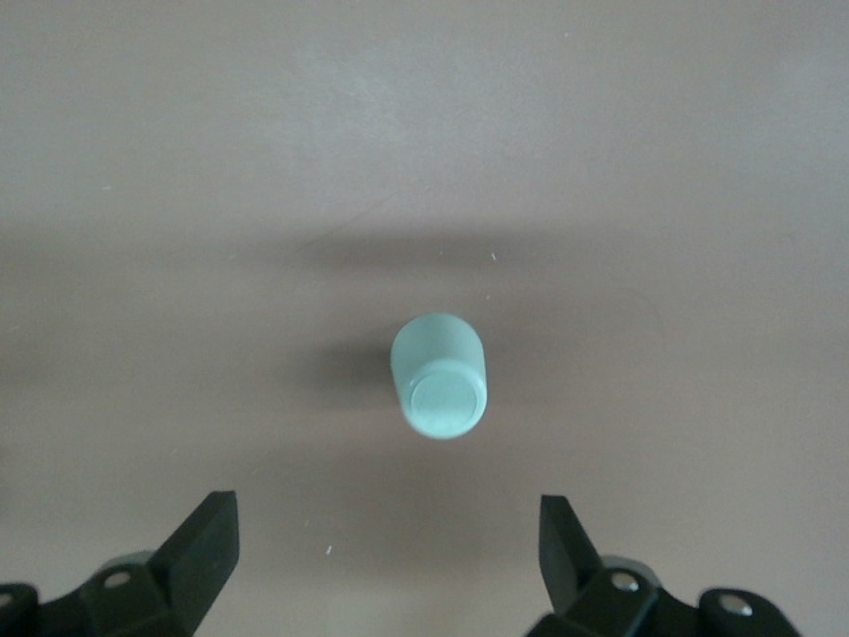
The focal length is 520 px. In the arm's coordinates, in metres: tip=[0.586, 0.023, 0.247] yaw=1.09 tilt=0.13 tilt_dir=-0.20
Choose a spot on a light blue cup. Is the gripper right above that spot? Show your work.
Light blue cup: pixel (438, 351)
Going straight down, the gripper lands at: (399, 320)
Error right in the image ≈ 0.027 m
Error up in the image ≈ -0.008 m
Image right, in the arm's axes = (cos(yaw), sin(yaw)) = (cos(1.09), sin(1.09)) = (0.462, 0.887)
Image up, in the arm's axes = (-sin(yaw), cos(yaw)) = (-0.887, 0.462)
Move = error right × image right + error up × image up = 0.027 × (0.462, 0.887) + (-0.008) × (-0.887, 0.462) = (0.020, 0.020) m
New position = tip + move = (0.586, 0.023) + (0.020, 0.020) = (0.606, 0.043) m
Length of the move = √(0.020² + 0.020²) = 0.028 m
Lined up (within 0.02 m)? 0.028 ≥ 0.02, so no
